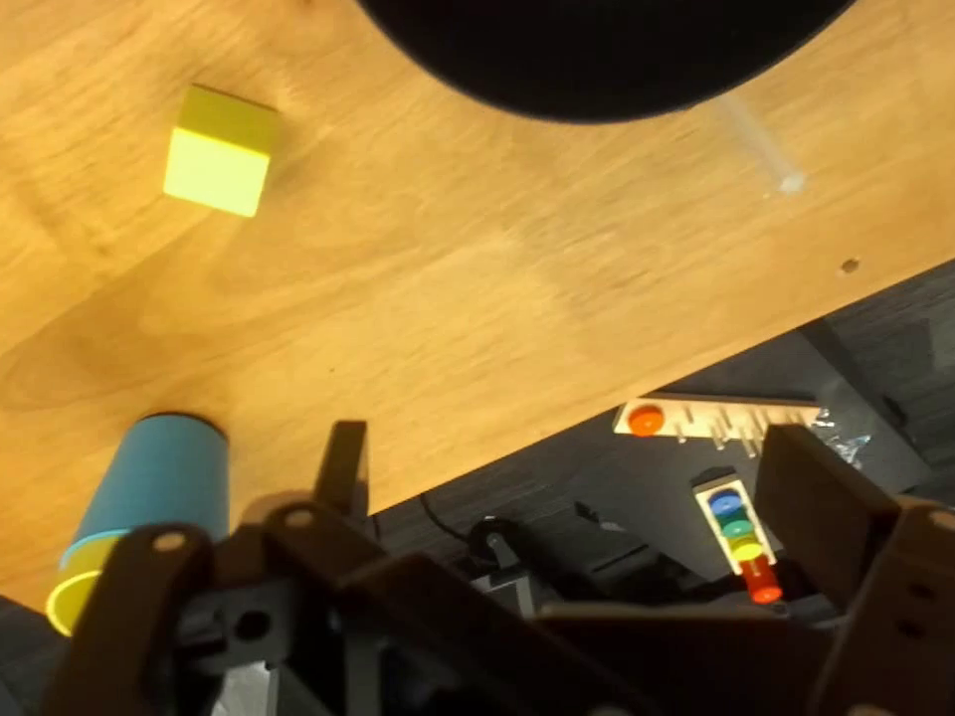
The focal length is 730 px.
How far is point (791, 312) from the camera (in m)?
0.380
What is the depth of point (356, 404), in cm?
40.8
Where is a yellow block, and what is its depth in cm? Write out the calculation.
Pixel: (224, 132)
Edge pixels: (205, 204), (235, 97)
Apparent size = √((235 − 205)² + (204 − 97)²) = 111 px
Physical size ≈ 4.3 cm
Distance = focal length × physical size / apparent size = 730 × 4.3 / 111 = 28.3 cm
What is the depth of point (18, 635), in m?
2.163
